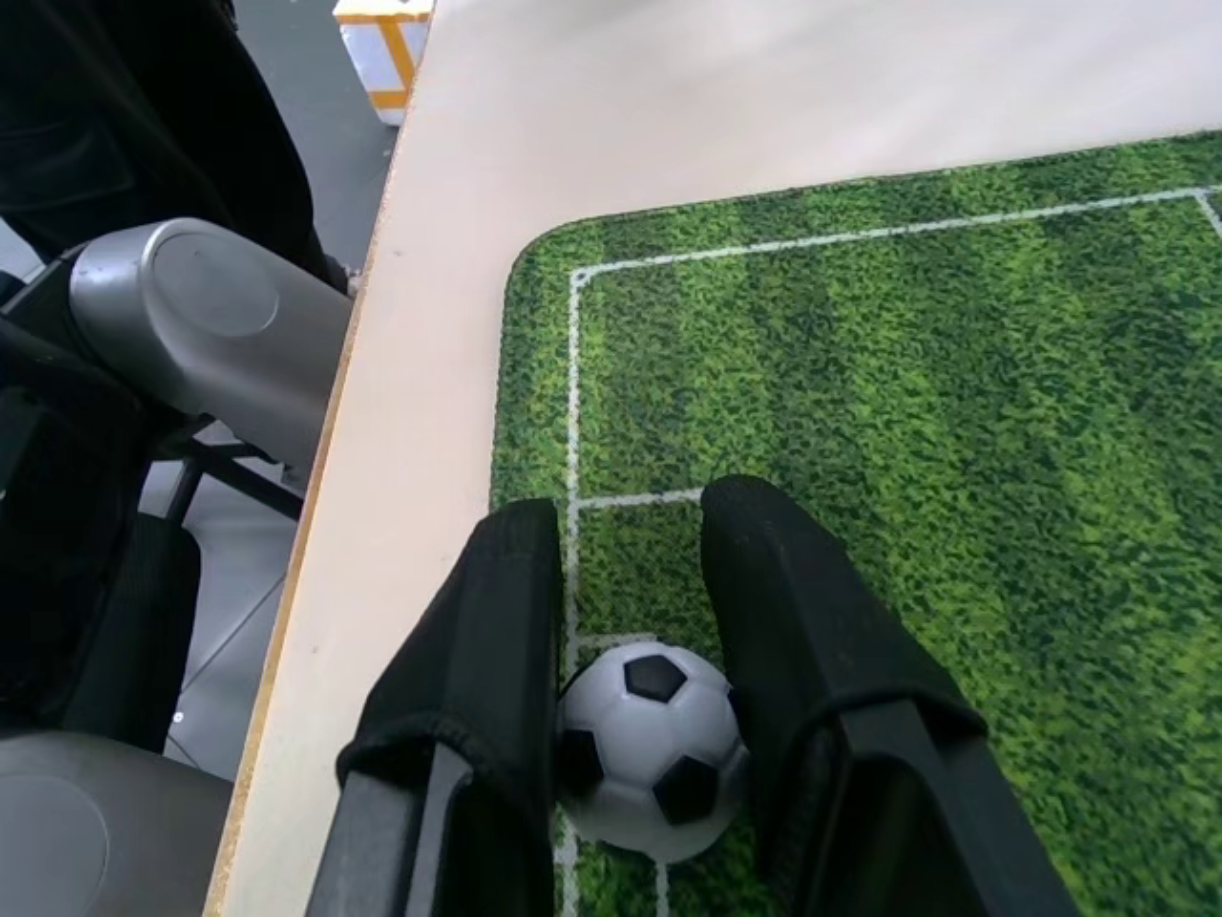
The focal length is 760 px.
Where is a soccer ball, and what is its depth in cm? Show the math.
Pixel: (652, 744)
Opposite edges: (652, 642), (652, 856)
Size in the image = 856 - 642 = 214 px
Actual size ≈ 2.1 cm
Distance from the camera = focal length * actual size / size in the image = 760 * 2.1 / 214 = 7.5 cm
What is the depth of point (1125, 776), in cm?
8.3
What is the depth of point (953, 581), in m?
0.097
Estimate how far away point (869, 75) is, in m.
0.147
